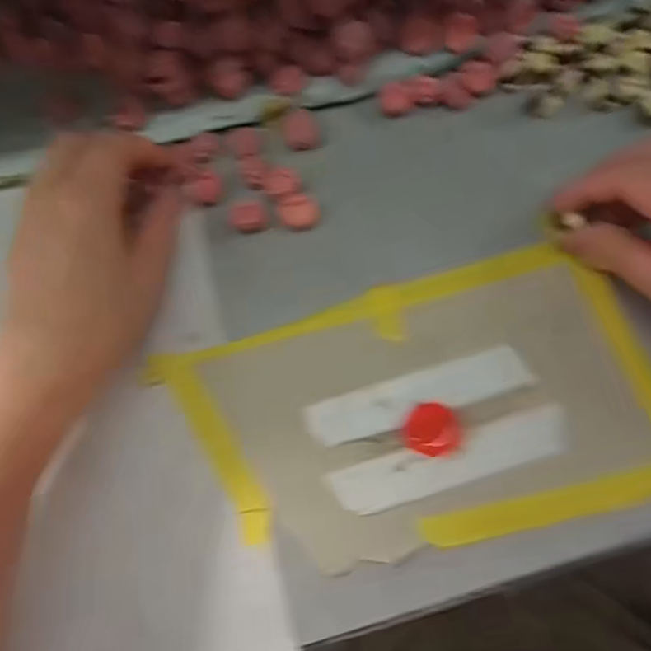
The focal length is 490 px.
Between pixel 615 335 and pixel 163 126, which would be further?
pixel 163 126

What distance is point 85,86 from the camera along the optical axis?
0.29 meters

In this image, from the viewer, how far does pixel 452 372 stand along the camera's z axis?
10.09 inches

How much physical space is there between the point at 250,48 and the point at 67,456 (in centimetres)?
24.2

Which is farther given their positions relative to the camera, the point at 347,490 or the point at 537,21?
the point at 537,21

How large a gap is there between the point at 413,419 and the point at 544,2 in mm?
264

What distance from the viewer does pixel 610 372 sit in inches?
10.17

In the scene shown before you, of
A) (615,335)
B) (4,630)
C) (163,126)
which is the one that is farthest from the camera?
(163,126)

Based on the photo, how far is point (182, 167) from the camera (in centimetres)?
29.1

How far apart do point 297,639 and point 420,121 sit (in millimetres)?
291

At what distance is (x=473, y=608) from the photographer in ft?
1.02

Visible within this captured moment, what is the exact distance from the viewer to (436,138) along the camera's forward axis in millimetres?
303

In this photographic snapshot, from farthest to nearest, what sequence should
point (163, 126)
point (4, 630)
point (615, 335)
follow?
point (163, 126), point (615, 335), point (4, 630)

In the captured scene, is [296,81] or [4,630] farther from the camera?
[296,81]

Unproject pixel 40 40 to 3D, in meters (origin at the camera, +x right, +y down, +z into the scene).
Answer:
(-0.174, -0.174, 0.300)

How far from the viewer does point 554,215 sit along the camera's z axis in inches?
10.77

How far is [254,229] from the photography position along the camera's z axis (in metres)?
0.28

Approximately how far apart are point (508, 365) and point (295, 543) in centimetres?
13.9

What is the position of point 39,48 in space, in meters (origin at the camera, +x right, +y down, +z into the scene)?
(-0.175, -0.170, 0.300)

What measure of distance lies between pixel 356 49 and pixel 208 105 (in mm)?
93

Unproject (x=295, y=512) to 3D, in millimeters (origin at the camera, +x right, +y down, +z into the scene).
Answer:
(-15, 91, 238)

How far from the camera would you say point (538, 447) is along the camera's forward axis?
242mm

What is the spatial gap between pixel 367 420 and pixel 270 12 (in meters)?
0.23
